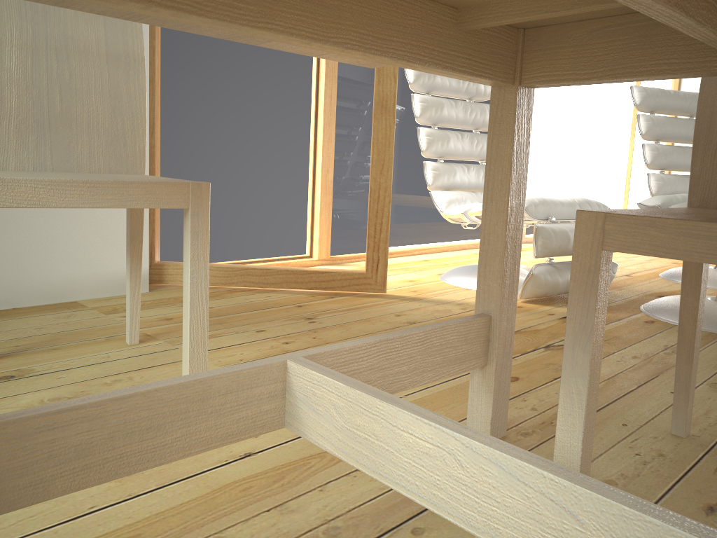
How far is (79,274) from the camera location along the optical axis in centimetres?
205

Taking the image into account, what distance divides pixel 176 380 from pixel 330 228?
1624mm

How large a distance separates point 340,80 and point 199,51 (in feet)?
1.69

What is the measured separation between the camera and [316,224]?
7.57 feet

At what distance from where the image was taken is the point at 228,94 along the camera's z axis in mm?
2239

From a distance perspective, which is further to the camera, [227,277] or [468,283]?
[468,283]

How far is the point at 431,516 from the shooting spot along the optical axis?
2.86ft

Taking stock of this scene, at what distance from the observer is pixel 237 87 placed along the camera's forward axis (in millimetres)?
2237

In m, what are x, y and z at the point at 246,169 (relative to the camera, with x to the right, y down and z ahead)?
(-0.41, -0.30, 2.28)

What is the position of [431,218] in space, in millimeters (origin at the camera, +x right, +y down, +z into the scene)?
(426, -183, 3611)

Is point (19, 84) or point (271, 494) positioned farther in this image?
point (19, 84)

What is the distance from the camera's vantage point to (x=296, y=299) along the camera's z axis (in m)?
2.22

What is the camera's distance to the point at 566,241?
2312 millimetres

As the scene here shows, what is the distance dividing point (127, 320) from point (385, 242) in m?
1.01

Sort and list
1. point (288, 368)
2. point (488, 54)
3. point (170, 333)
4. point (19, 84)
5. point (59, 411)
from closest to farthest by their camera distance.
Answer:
point (59, 411), point (288, 368), point (488, 54), point (19, 84), point (170, 333)

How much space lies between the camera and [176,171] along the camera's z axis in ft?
7.46

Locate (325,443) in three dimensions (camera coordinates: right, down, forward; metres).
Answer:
(-0.04, 0.23, 0.75)

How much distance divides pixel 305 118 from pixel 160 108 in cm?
52

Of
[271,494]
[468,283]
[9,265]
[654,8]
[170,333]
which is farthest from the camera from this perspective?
[468,283]

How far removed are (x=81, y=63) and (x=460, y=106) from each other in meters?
1.89

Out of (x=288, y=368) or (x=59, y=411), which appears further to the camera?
(x=288, y=368)

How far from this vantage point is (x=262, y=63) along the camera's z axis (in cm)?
223

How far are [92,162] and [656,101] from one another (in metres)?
2.87
